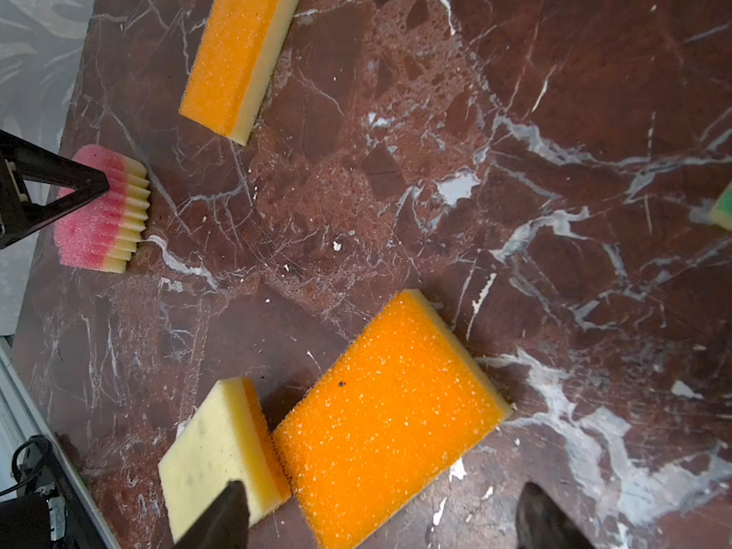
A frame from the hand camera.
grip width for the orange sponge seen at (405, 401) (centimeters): 6.8
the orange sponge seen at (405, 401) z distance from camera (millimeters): 178
